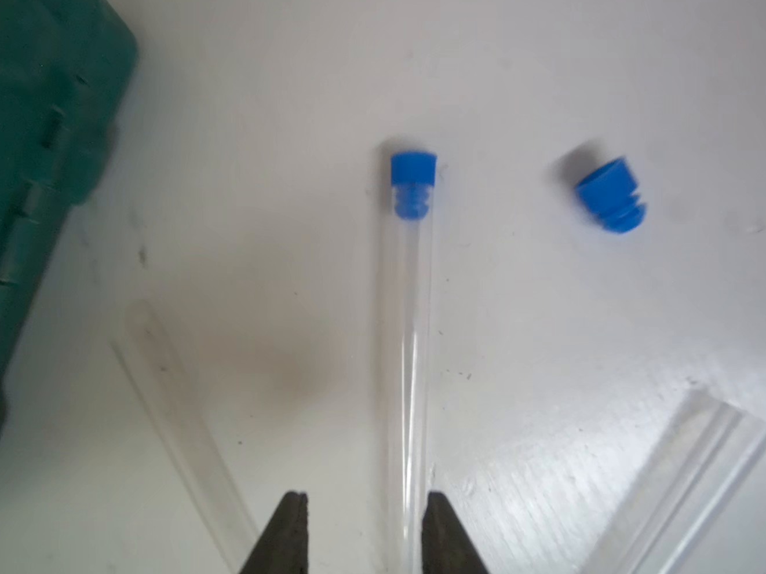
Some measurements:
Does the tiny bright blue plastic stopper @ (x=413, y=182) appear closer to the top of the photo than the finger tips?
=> yes
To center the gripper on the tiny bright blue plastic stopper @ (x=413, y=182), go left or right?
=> right
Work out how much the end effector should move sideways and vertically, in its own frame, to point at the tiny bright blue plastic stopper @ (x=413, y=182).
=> 0.7 inches to the right and 2.4 inches up
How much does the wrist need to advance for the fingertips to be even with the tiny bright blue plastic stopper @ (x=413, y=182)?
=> 2.9 inches
